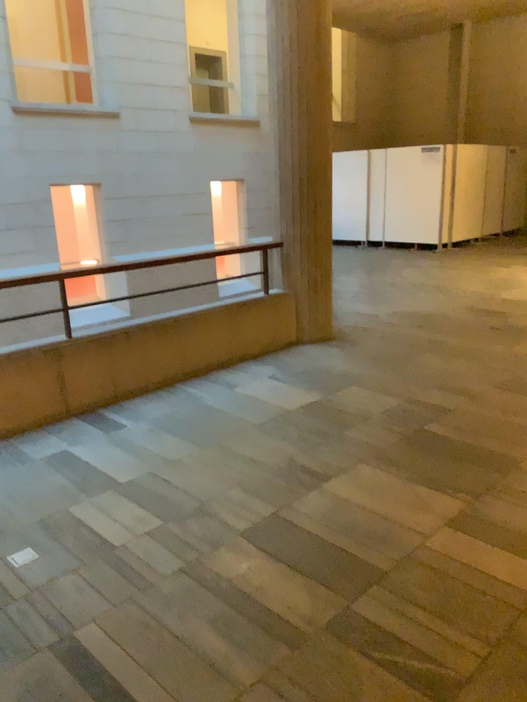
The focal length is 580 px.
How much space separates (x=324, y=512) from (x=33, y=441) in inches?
73.3

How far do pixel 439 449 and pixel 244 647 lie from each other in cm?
172

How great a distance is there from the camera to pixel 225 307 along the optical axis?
15.6 ft

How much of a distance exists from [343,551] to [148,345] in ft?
7.77

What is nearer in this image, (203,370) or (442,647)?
(442,647)

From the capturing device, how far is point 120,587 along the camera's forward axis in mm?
2186

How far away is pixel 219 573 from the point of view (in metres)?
2.25

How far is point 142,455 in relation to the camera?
3256 millimetres

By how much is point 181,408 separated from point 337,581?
6.39 feet

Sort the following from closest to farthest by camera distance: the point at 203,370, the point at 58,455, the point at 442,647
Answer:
the point at 442,647
the point at 58,455
the point at 203,370

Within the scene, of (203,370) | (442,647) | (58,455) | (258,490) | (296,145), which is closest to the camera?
(442,647)

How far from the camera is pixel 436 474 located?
2.93m

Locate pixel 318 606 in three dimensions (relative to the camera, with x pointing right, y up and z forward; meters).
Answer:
(0.20, -0.93, 2.06)

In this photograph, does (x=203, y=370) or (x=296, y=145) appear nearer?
(x=203, y=370)

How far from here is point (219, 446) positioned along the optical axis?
332cm

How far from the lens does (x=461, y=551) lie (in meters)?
2.31

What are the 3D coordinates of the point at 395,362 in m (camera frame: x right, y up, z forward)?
(1.07, -0.15, 4.70)

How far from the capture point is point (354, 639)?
1896 millimetres

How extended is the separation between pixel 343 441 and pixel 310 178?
2536mm

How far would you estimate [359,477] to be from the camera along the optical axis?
2.92 metres

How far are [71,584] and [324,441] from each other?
1595 millimetres

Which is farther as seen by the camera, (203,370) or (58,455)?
(203,370)

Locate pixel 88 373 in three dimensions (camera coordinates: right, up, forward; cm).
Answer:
(-117, -20, 391)
